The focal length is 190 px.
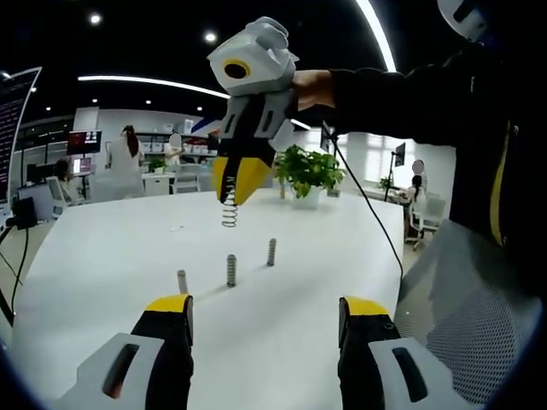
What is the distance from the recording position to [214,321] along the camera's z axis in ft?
0.688

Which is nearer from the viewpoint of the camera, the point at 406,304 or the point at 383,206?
the point at 406,304

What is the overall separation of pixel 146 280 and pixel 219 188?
234mm

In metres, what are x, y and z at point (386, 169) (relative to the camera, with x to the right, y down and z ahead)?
(3.087, -1.000, 4.456)

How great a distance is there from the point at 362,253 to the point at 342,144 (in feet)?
18.709

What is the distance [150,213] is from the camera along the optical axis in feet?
2.100

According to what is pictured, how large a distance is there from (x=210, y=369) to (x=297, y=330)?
0.124 metres

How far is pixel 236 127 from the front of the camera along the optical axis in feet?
0.631

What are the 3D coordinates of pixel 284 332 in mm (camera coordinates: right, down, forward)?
(15, 164, 204)

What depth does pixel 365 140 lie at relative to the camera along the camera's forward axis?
16.347ft

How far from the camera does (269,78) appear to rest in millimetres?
156

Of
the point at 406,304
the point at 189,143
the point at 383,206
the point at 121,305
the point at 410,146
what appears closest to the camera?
the point at 121,305

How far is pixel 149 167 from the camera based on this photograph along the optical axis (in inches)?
123.53

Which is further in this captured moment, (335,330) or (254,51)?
(335,330)

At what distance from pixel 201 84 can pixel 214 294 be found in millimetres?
4520

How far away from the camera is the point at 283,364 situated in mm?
152

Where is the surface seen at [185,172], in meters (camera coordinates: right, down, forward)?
(-1.448, -0.541, 2.862)

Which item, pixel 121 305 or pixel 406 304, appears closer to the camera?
pixel 121 305

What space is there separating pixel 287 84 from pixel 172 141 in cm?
508.7

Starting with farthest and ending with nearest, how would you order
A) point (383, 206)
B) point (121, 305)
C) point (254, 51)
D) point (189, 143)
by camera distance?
1. point (189, 143)
2. point (383, 206)
3. point (121, 305)
4. point (254, 51)

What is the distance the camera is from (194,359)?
14.1cm

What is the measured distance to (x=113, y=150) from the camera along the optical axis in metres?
1.606

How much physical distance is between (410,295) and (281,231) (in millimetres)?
425
